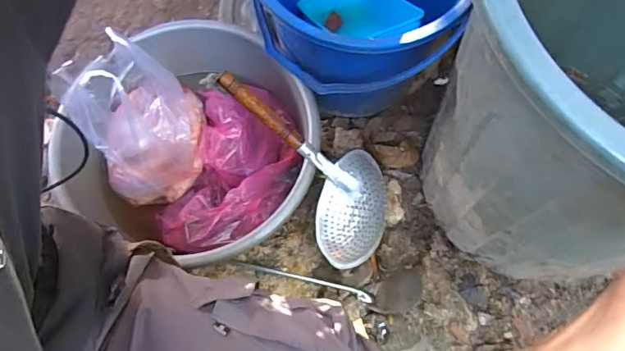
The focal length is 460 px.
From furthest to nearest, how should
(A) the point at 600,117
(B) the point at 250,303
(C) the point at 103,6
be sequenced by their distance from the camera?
(C) the point at 103,6 → (B) the point at 250,303 → (A) the point at 600,117

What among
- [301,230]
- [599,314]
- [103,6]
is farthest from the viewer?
[103,6]

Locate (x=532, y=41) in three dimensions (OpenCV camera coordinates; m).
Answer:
(0.163, -0.100, 0.338)

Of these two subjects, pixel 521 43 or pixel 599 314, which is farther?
pixel 521 43

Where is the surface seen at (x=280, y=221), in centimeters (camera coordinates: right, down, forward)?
(-4.8, 6.8, 67.9)

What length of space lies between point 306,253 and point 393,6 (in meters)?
0.482

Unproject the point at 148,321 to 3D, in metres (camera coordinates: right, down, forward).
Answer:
(-0.169, 0.151, 0.470)

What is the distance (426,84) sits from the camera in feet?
3.147

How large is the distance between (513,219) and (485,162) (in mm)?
88

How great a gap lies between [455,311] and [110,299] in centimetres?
57.3

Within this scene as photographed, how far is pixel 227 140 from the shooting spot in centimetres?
77.4

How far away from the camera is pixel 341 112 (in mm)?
897

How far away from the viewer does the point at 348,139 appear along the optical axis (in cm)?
89.3

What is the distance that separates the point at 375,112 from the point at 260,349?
56.7cm

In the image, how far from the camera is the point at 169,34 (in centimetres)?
81.3

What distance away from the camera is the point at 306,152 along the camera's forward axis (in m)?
0.690

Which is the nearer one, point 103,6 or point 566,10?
point 566,10

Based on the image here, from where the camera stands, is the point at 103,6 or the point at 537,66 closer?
the point at 537,66

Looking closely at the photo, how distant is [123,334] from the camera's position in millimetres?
473

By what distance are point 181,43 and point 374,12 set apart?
36.3cm

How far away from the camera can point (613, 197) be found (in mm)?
390

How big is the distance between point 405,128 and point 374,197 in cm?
23.0

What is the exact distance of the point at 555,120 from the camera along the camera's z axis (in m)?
0.335
